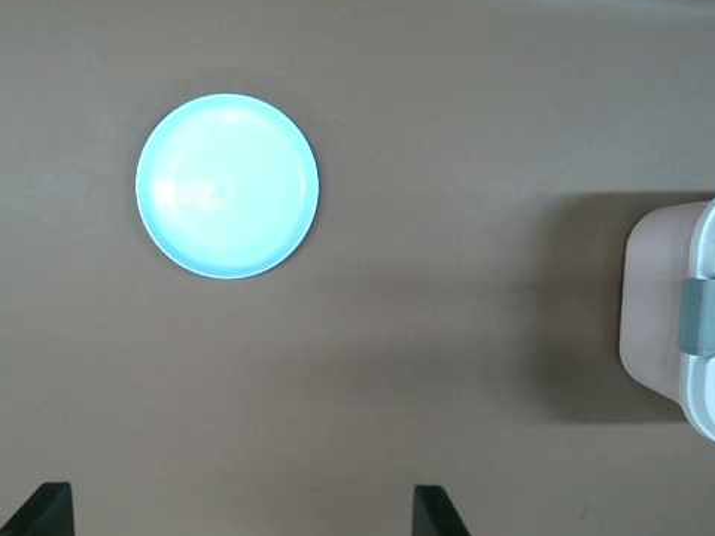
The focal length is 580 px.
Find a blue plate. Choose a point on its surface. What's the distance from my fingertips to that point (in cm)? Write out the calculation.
Where the fingertips would meet: at (242, 517), depth ~ 16.4 cm
Blue plate: at (230, 188), depth ~ 59.7 cm
Forward = object depth - fingertip depth = 59.7 - 16.4 = 43.3 cm
Right of the fingertips ~ -4.0 cm
Down from the fingertips ~ -17.7 cm
Total distance = sqrt(forward**2 + right**2 + down**2) = sqrt(43.3**2 + (-4.0)**2 + (-17.7)**2) = 46.9 cm
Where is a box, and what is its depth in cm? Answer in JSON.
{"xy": [712, 316], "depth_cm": 47.7}
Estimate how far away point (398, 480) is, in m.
0.65
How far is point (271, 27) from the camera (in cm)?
58.6
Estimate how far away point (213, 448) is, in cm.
63.7
